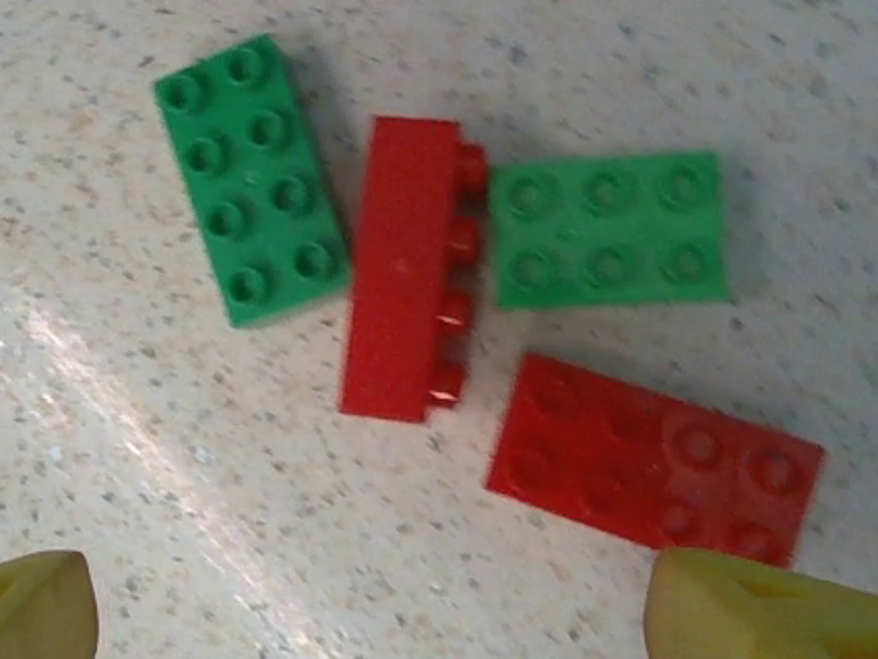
Q: Is the red lego at column 653, row 469's center x pixel coordinate less than the green brick at column 240, row 137's?
A: no
Q: Which way do you tap the green brick at column 240, row 137, right or left in this view, to open the gap between it and the red lego at column 653, row 469?
A: left
Q: Suppose the image is mirrored top-to-bottom; is the red lego at column 653, row 469 then positioned higher in it than the green brick at column 240, row 137?
A: yes
Q: With pixel rows counted downward from the top edge, which has the larger row number, the green brick at column 240, row 137 or the red lego at column 653, row 469?
A: the red lego
